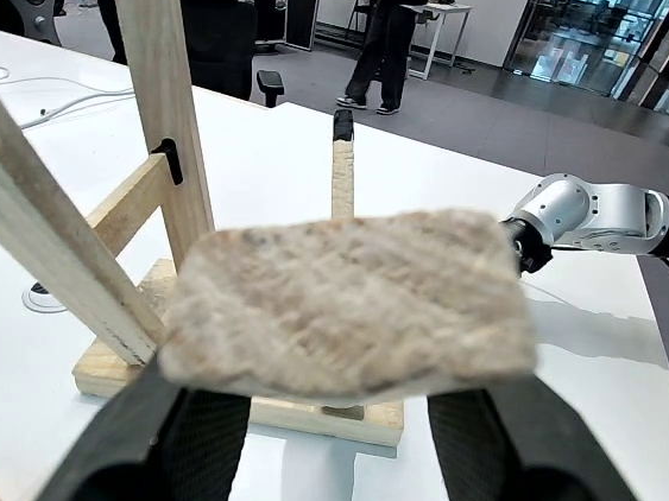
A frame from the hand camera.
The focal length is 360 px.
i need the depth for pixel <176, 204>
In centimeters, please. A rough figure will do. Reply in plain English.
From where the picture was taken, pixel <176, 204> is about 25 centimeters away.
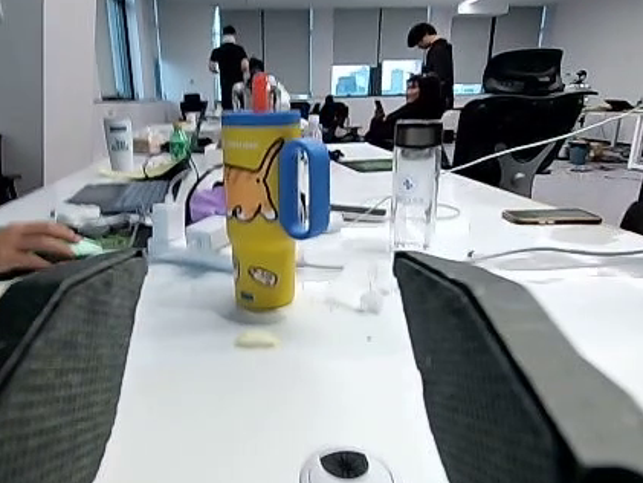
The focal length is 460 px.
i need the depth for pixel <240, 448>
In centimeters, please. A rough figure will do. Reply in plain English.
From where the picture was taken, pixel <240, 448> is about 29 centimeters away.
